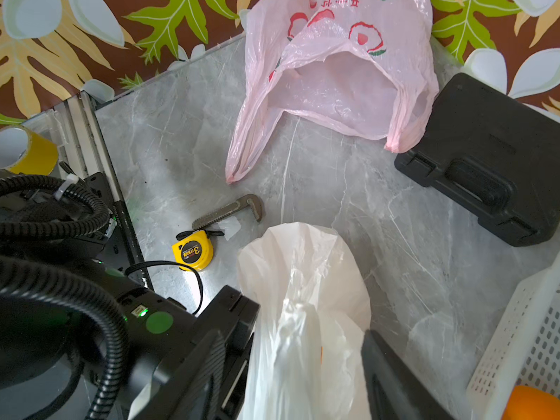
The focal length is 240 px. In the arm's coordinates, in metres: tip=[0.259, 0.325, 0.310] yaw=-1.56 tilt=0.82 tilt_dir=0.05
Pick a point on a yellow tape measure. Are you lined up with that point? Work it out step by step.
Yellow tape measure: at (193, 253)
Where the gripper would land if lowered vertically: (300, 312)
Error right in the picture ≈ -0.173 m
Error up in the picture ≈ 0.082 m
Picture right, in the arm's axes = (cos(yaw), sin(yaw)) = (cos(-1.56), sin(-1.56)) = (0.011, -1.000)
Picture up, in the arm's axes = (-sin(yaw), cos(yaw)) = (1.000, 0.011)
Move = error right × picture right + error up × picture up = -0.173 × (0.011, -1.000) + 0.082 × (1.000, 0.011) = (0.080, 0.174) m
New position = tip + move = (0.259, 0.325) + (0.080, 0.174) = (0.339, 0.499) m
Length of the move = √(0.080² + 0.174²) = 0.192 m
Lined up (within 0.02 m)? 0.192 ≥ 0.02, so no
